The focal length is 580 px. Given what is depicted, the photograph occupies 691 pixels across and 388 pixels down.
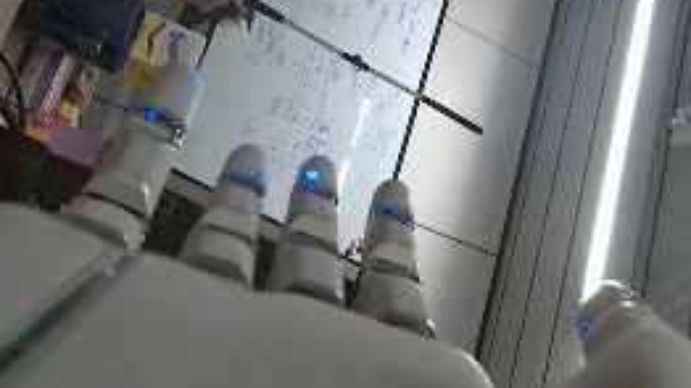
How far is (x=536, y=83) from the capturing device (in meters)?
2.674

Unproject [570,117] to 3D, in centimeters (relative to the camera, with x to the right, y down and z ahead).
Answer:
(96.1, -29.8, 234.7)

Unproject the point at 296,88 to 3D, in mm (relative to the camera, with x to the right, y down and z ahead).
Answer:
(-157, -342, 2061)

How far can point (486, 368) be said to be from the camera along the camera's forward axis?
7.759ft

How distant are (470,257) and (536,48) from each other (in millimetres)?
998

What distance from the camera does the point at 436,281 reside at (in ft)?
8.073

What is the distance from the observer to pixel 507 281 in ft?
7.927

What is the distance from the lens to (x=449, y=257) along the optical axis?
248.4cm

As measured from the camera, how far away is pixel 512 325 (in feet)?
7.545

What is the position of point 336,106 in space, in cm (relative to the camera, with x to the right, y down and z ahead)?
(-2.1, -29.1, 210.4)

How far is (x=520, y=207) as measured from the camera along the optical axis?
8.160ft

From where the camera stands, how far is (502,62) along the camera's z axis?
2.631m

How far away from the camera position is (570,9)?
2.594 m

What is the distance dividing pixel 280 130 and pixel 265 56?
0.241 m
